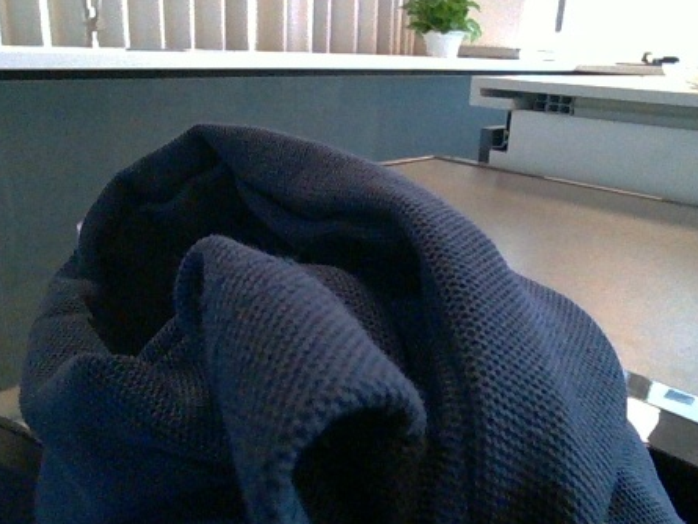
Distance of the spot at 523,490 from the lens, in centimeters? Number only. 6
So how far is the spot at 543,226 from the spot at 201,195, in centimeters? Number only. 51
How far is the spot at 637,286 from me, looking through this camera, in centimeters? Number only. 44
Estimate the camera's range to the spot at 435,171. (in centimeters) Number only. 82
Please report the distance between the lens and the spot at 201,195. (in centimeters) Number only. 13
